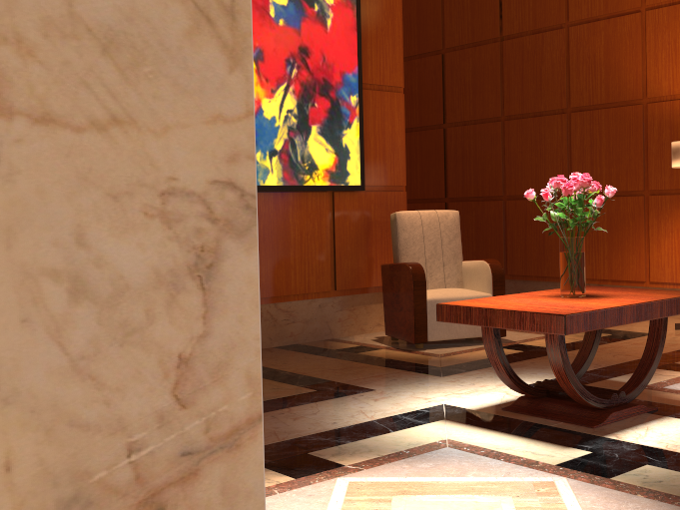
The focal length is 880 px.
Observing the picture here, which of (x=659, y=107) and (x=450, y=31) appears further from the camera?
(x=450, y=31)

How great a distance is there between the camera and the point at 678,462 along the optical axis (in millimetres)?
3308

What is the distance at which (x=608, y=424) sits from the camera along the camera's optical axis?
3.91m

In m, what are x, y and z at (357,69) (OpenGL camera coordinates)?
(0.14, 1.43, -6.76)

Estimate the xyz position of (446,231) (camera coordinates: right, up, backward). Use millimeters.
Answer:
(808, 182, -6668)

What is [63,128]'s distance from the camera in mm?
535

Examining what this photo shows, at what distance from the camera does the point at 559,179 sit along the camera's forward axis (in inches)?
165

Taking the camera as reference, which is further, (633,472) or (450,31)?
(450,31)

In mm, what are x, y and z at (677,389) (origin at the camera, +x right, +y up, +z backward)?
(1760, -702, -4593)

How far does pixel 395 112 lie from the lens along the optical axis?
7.11 meters

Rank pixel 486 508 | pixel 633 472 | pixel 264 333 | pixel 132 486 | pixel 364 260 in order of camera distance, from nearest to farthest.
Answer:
pixel 132 486 < pixel 486 508 < pixel 633 472 < pixel 264 333 < pixel 364 260

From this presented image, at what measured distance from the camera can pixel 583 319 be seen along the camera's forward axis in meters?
3.62

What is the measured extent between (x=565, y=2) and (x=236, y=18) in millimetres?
8226

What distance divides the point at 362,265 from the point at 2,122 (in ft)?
21.1

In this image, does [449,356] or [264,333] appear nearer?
[449,356]

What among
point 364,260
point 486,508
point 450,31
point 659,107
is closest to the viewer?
point 486,508

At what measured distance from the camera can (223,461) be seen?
2.01 ft

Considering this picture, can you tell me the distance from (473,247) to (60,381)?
8856 millimetres

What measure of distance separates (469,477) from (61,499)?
2.82m

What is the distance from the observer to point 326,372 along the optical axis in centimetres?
537

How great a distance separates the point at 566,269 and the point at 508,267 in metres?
4.78

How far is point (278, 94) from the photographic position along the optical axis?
6.30 meters

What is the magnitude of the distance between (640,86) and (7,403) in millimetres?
7822
